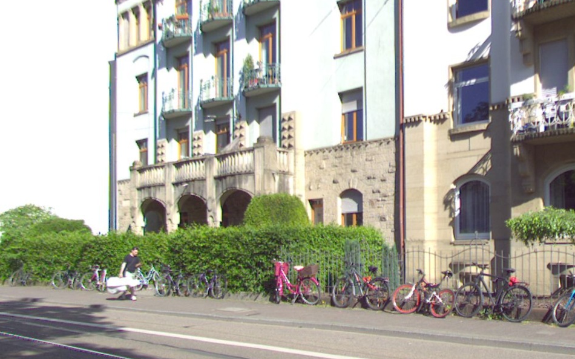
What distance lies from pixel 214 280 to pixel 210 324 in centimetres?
528

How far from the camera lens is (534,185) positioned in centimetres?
1671

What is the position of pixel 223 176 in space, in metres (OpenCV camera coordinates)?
(-2.49, -0.09, 24.90)

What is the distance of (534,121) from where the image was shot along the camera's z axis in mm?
16960

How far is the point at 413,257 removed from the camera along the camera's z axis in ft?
65.1

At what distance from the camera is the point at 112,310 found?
55.8ft

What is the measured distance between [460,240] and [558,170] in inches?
159

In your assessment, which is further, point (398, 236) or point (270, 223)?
point (398, 236)

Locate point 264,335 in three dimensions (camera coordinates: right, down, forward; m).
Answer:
(-0.40, 2.75, 10.92)

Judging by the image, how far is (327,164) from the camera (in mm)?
23480

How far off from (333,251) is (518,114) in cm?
665

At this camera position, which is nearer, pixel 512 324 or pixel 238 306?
pixel 512 324

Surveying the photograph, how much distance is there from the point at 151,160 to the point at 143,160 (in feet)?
5.19

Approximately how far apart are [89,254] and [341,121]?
10.8m

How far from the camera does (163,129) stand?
31.3m

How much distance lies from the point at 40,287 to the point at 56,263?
74.3 inches

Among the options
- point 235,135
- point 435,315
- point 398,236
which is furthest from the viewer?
point 235,135

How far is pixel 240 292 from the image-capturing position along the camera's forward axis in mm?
17340

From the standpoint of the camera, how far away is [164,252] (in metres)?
23.7

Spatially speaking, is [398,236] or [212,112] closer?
[398,236]

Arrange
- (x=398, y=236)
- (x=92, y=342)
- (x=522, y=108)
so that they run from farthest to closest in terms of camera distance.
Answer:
(x=398, y=236) > (x=522, y=108) > (x=92, y=342)

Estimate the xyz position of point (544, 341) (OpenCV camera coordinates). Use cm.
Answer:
(392, 240, 867)

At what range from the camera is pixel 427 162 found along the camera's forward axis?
65.5 ft
